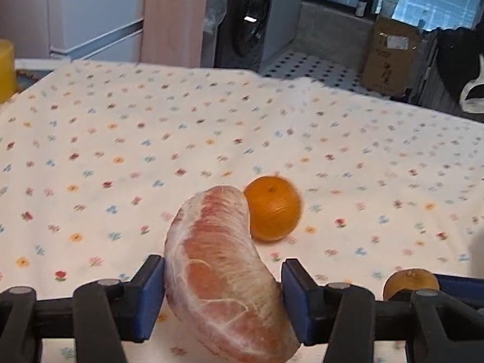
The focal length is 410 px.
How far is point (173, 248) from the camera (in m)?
0.16
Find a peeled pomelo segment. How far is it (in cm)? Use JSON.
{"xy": [222, 292], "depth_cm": 13.5}
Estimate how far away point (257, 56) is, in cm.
209.4
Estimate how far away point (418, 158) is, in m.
0.38
